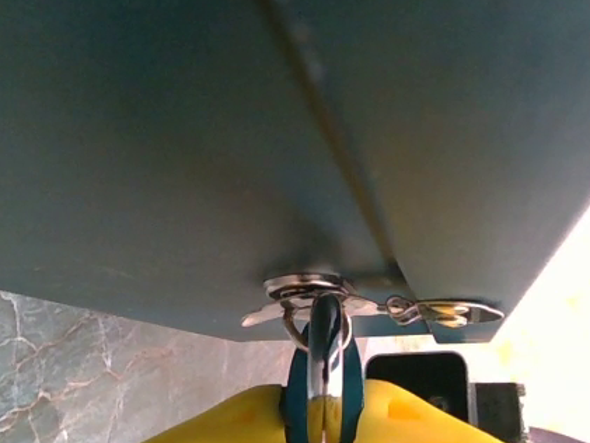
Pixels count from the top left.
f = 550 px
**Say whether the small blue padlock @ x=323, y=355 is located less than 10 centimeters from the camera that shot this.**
yes

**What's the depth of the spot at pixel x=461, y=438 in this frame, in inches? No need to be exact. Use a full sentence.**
The spot at pixel x=461, y=438 has a depth from the camera of 3 inches.

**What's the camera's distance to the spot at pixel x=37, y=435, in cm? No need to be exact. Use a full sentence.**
Measured from the camera, the spot at pixel x=37, y=435 is 15 centimeters away.

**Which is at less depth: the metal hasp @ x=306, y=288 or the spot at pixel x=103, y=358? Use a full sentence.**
Of the two, the metal hasp @ x=306, y=288 and the spot at pixel x=103, y=358, the one nearest the camera is the metal hasp @ x=306, y=288.

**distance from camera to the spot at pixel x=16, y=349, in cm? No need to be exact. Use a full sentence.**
The camera is separated from the spot at pixel x=16, y=349 by 13 centimeters.

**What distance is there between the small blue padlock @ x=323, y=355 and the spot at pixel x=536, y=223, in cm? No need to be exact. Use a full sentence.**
Measured in 3D, the distance from the small blue padlock @ x=323, y=355 to the spot at pixel x=536, y=223 is 3 centimeters.

